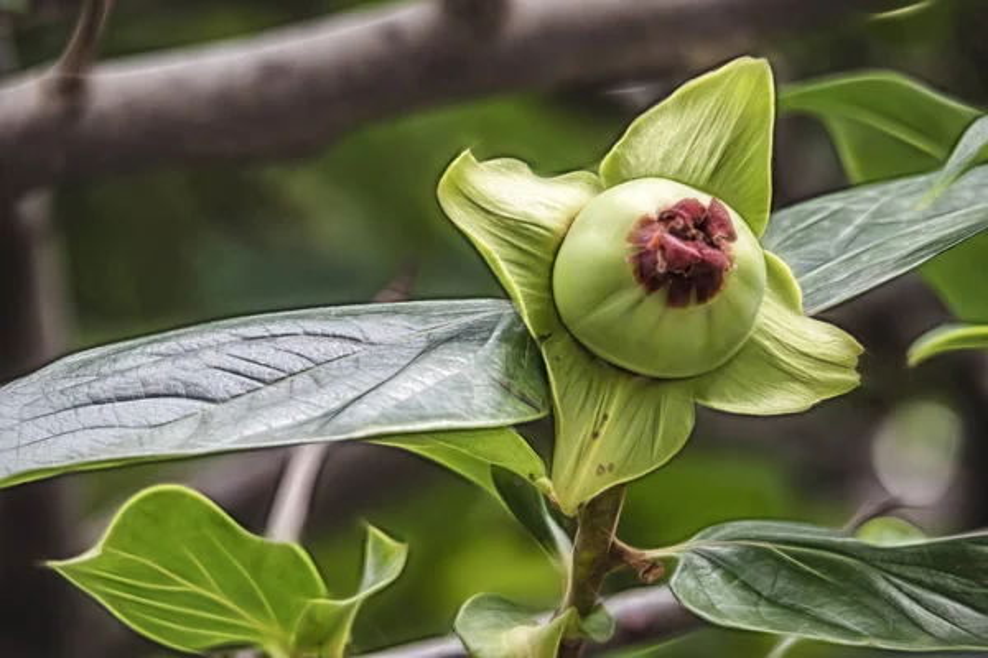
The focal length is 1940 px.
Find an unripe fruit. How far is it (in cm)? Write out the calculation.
Position in the image: (659, 278)
Opposite edges: (560, 250), (758, 308)
Size in the image = sqrt((758 - 560)^2 + (308 - 250)^2) = 206 px
Actual size: about 2.0 cm
Distance from the camera = focal length * actual size / size in the image = 1940 * 2.0 / 206 = 18.8 cm
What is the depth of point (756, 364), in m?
0.20
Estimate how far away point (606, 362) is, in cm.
19.3
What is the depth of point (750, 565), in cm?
20.9
